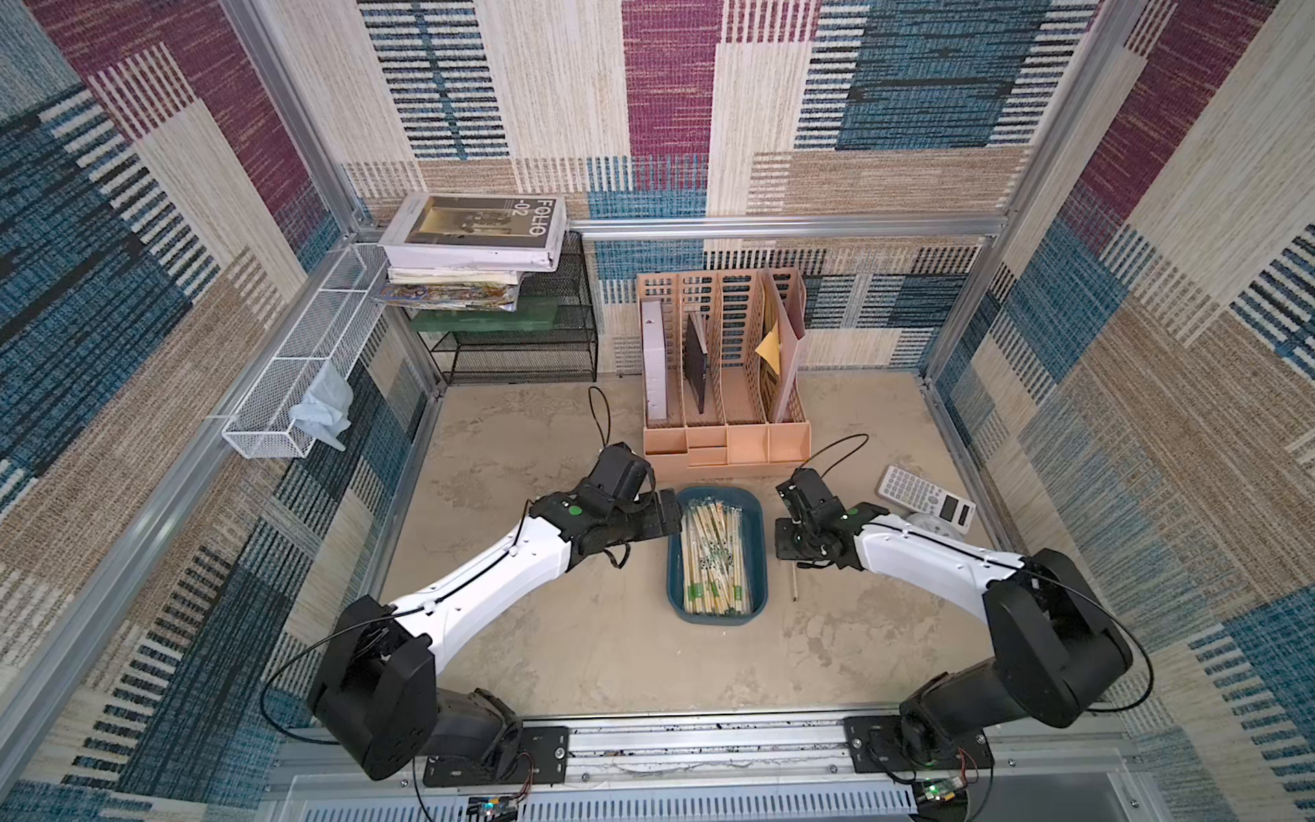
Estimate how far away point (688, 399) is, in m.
1.210
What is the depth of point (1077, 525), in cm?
84.3
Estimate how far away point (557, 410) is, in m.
1.182
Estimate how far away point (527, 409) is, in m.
1.183
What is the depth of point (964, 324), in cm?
113.6
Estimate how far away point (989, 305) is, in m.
1.054
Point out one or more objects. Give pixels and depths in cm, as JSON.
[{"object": "stack of colourful magazines", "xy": [441, 291], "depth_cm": 84.0}, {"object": "white calculator", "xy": [910, 492], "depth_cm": 101.7}, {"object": "white box in organizer", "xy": [653, 340], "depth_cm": 100.6}, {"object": "black notebook in organizer", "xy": [695, 350], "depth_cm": 104.4}, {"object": "aluminium front rail", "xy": [802, 755], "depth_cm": 75.3}, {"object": "yellow paper in organizer", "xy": [769, 349], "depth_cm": 90.8}]
